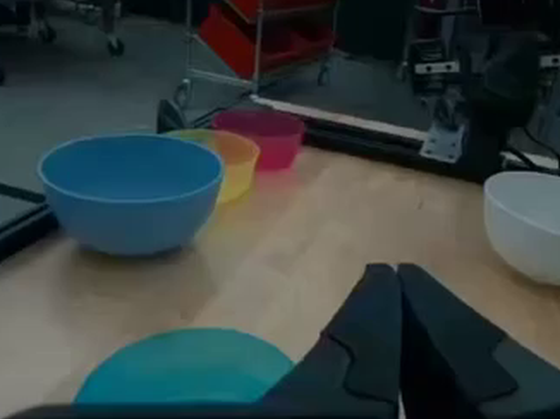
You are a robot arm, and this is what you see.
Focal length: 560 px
Would you say the blue bowl near (129, 182) is wider than 70 millimetres?
=> Yes
Along the viewing direction, how far away is the pink-red bowl near (270, 127)? Tell me briefly.
=> It's 773 millimetres away.
At what distance from the camera does the yellow bowl near (236, 148) appear? Tell me briefly.
=> Depth: 666 millimetres.
For this image, determine the depth of the blue bowl near (129, 182). Tell me briefly.
=> Somewhere near 530 millimetres.
